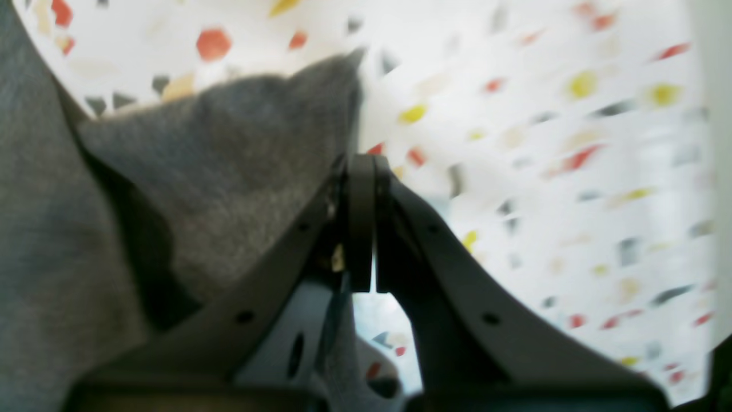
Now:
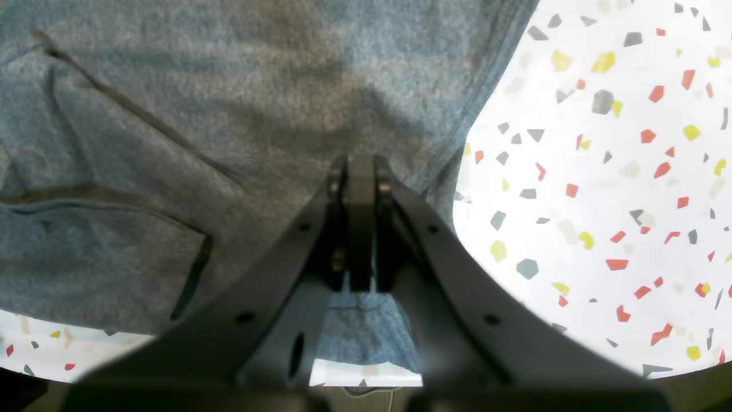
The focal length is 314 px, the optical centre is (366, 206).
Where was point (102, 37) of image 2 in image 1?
out of view
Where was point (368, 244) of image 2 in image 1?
on the gripper
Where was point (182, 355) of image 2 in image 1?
on the gripper
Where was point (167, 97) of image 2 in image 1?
out of view
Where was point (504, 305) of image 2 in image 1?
on the gripper
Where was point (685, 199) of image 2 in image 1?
hidden
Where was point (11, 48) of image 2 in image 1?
out of view
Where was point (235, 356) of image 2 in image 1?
on the gripper
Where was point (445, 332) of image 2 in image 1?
on the gripper
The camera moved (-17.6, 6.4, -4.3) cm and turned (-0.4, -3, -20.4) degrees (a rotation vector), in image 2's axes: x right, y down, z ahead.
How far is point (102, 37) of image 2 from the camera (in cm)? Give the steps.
In image 1: out of view, so can't triangulate
Depth by eye ≈ 18.0 cm
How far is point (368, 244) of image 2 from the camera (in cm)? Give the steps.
In image 1: it moves with the camera, so can't triangulate
Depth by eye ≈ 9.2 cm
